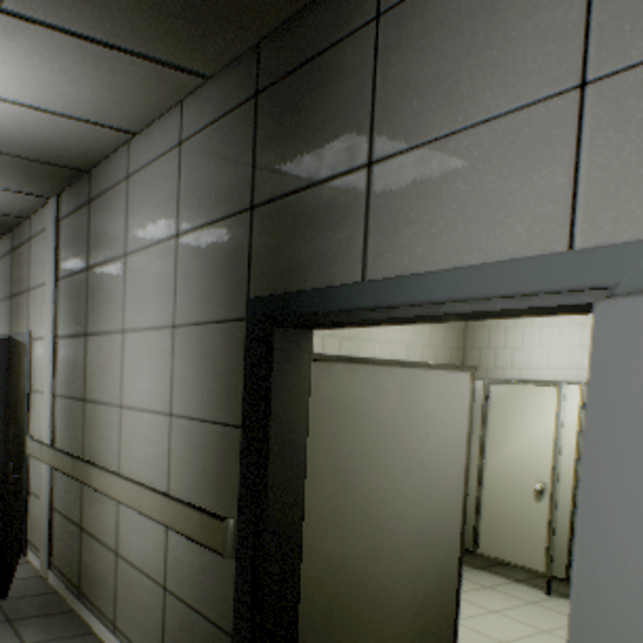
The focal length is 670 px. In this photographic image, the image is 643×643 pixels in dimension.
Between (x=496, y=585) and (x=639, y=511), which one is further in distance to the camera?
(x=496, y=585)

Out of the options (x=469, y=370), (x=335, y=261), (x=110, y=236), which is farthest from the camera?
(x=110, y=236)

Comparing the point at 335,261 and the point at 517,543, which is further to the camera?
the point at 517,543

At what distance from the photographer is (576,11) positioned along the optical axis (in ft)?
6.01

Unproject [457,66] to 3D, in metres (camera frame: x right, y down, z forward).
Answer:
(0.40, -0.73, 2.15)

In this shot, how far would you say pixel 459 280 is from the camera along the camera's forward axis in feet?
6.57

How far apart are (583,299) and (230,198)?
198 cm

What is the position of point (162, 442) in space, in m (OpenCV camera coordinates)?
(-0.90, 0.70, 3.73)

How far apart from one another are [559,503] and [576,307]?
15.4ft

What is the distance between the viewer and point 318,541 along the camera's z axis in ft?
10.2

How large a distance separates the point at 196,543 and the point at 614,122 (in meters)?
2.53

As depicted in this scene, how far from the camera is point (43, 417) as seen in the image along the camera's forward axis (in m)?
5.86

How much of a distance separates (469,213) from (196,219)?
1.88m

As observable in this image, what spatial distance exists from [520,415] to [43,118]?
184 inches

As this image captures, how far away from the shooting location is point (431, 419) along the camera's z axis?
3.57m

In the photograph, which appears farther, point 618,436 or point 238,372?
point 238,372

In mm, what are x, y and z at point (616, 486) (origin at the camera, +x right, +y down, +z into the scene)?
(627, 358, 1406)

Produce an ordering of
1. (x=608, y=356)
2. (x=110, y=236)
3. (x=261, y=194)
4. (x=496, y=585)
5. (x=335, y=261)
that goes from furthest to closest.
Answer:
(x=496, y=585) > (x=110, y=236) > (x=261, y=194) > (x=335, y=261) > (x=608, y=356)

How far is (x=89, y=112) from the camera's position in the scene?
4004 mm

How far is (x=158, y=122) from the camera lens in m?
4.09

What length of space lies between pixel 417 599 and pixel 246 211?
2187mm

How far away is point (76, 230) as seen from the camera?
211 inches

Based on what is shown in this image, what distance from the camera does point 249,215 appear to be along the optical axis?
3.12m
